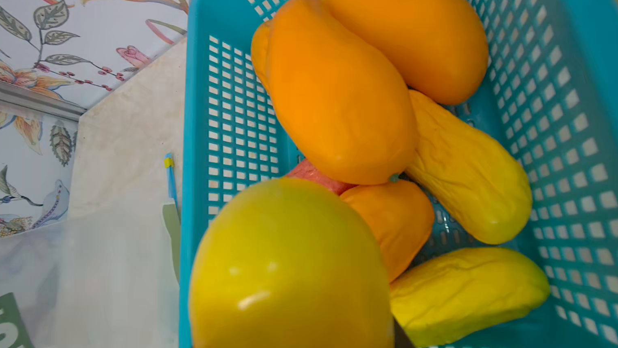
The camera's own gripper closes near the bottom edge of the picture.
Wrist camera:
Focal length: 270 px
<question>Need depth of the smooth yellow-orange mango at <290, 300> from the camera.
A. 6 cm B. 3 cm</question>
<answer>A</answer>
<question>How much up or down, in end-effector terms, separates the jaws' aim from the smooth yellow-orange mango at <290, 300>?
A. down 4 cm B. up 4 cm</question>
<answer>B</answer>
